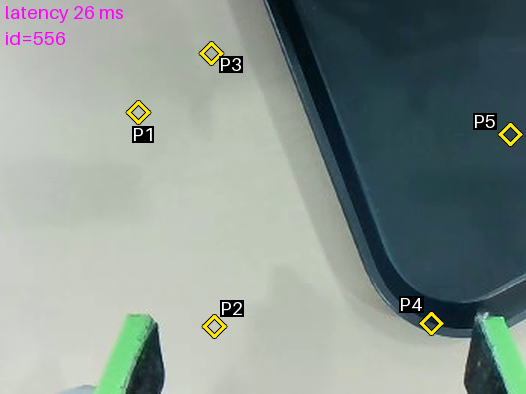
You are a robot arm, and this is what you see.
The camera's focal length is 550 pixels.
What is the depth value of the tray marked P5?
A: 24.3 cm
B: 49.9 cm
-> A
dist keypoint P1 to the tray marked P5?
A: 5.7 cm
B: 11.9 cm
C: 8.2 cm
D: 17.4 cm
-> D
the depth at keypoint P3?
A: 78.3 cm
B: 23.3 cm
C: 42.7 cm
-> B
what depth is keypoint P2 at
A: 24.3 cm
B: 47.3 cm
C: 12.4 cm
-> A
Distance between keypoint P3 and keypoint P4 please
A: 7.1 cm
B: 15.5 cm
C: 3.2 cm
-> B
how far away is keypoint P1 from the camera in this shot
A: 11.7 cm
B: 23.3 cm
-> B
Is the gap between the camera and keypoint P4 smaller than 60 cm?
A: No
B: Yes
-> B
